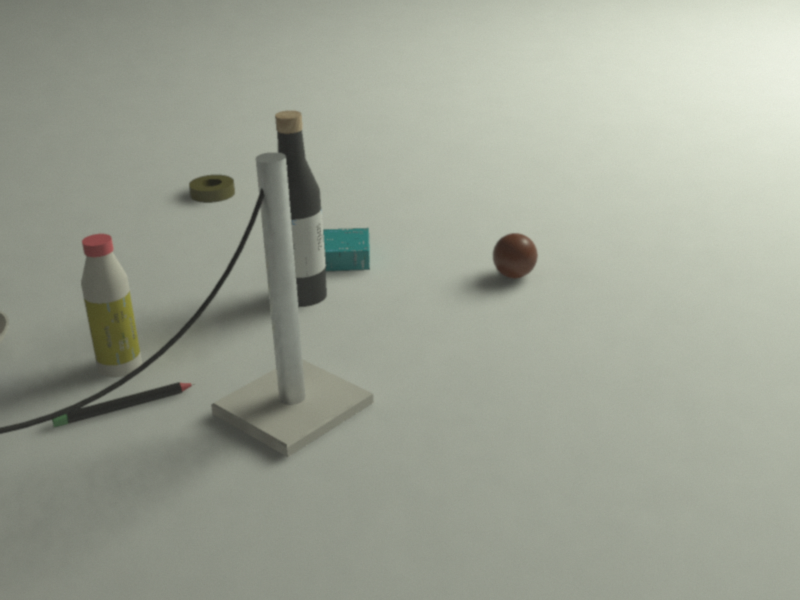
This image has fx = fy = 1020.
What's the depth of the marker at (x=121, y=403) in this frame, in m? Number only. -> 1.036
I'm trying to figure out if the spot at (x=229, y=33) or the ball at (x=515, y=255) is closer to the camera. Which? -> ball at (x=515, y=255)
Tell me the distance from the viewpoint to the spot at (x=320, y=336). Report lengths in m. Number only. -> 1.163
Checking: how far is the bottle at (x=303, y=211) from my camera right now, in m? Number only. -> 1.170
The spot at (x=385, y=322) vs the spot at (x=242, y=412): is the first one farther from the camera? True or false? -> true
